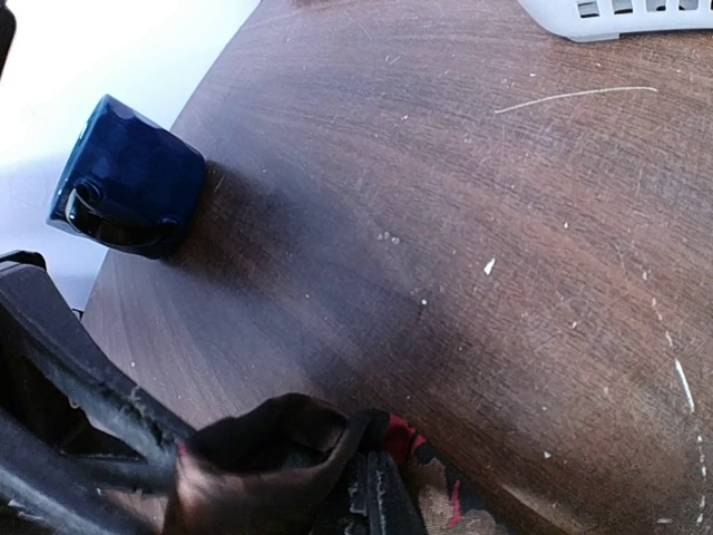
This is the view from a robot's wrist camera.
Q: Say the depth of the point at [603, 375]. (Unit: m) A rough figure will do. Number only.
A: 0.07
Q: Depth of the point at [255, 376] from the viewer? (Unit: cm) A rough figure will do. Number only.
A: 14
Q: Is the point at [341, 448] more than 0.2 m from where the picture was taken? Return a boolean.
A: False
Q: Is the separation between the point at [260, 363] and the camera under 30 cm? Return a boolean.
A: True
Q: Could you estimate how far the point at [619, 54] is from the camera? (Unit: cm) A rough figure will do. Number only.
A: 9
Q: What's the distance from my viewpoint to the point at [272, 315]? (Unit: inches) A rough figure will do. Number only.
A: 6
